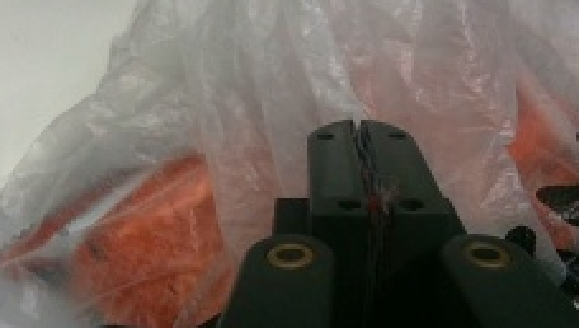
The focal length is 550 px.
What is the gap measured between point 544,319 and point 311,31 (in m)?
0.130

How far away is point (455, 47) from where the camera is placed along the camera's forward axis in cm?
18.1

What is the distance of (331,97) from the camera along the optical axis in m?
0.160

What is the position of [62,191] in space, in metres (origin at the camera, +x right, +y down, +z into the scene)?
(-0.071, 0.009, 0.175)

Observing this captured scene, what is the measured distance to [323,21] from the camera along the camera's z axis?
6.97 inches

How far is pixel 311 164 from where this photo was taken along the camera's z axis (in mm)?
97

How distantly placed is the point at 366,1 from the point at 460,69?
0.039 metres

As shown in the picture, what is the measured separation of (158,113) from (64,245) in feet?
0.168

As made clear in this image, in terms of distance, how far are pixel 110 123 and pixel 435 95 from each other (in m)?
0.108

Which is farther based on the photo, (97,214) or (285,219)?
(97,214)

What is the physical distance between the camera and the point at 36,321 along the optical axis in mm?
169

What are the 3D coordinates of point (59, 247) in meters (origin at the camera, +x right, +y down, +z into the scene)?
(-0.068, 0.025, 0.166)

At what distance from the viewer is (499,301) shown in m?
0.065

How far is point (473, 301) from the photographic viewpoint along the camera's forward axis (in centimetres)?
6.5

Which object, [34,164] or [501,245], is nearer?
[501,245]

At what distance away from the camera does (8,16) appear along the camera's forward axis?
0.810 feet

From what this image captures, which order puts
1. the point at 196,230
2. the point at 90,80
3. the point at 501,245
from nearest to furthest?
the point at 501,245
the point at 196,230
the point at 90,80
